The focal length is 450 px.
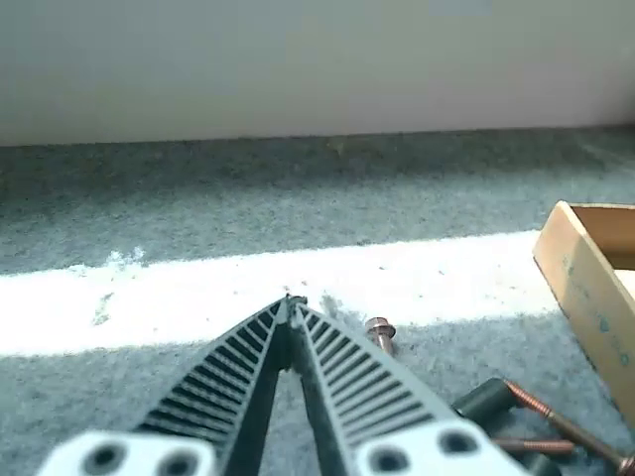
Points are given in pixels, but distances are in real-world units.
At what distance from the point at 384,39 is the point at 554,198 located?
8.44 inches

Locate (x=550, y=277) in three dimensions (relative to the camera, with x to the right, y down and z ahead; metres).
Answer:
(0.164, 0.027, 0.317)

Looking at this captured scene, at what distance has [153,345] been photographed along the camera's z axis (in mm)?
268

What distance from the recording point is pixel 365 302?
30.0 centimetres

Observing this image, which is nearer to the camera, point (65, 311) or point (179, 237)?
point (65, 311)

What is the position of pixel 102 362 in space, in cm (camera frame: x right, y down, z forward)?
(-12.4, 7.1, 25.8)

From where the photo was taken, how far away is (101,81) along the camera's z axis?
406 mm

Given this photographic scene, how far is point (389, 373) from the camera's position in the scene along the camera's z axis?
3.68 inches

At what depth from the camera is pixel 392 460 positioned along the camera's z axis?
72 mm

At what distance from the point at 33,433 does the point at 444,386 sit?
218 mm

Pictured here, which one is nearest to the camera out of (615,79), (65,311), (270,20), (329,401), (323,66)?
(329,401)

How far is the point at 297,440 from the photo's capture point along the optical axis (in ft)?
0.75

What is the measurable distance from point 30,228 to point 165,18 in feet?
0.67

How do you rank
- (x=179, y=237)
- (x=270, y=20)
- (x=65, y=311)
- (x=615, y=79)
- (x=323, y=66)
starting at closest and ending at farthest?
(x=65, y=311) < (x=179, y=237) < (x=270, y=20) < (x=323, y=66) < (x=615, y=79)

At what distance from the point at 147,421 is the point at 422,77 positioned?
1.445 ft

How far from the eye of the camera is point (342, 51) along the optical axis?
42.1cm

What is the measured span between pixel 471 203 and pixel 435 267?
9.7 centimetres

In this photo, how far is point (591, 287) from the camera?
27.0cm

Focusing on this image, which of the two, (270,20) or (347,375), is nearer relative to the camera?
(347,375)

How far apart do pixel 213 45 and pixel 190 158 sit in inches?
4.12

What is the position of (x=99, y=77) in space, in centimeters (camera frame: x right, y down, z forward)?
(-19.6, -14.4, 40.4)

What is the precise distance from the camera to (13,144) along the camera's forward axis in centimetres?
43.1

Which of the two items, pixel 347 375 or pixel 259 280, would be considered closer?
pixel 347 375
